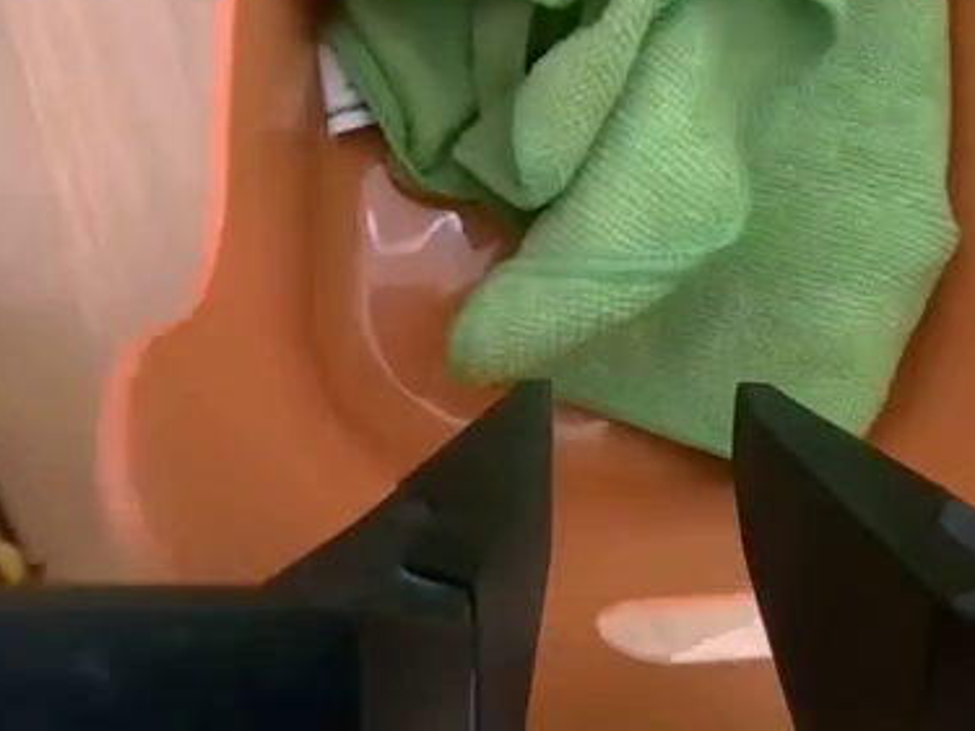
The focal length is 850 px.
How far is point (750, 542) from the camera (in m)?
0.10
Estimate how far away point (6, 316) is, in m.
0.19
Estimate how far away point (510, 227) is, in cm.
20.4
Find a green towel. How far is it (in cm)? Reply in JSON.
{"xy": [638, 32], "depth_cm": 14.9}
